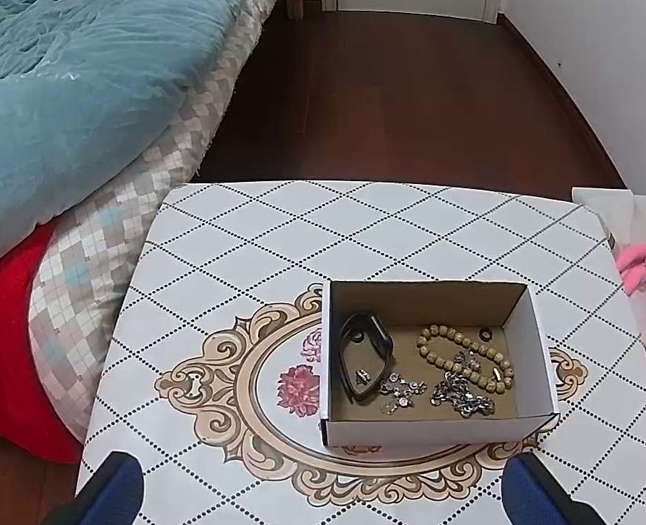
Operator: What's the distance to the spot at (227, 257) from the camera position?
Robot: 18.2 inches.
Operator: Compute the norm of the vector from the open cardboard box seen at (537, 336) to the spot at (459, 28).
Robot: 84.4 inches.
Operator: For the spot at (283, 56) and the spot at (575, 322), which is farther from the camera?
Robot: The spot at (283, 56).
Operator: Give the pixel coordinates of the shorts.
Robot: No shorts in view.
Operator: Compute the depth of the blue duvet seen at (17, 93) in camera coordinates.
Robot: 16.5 inches.
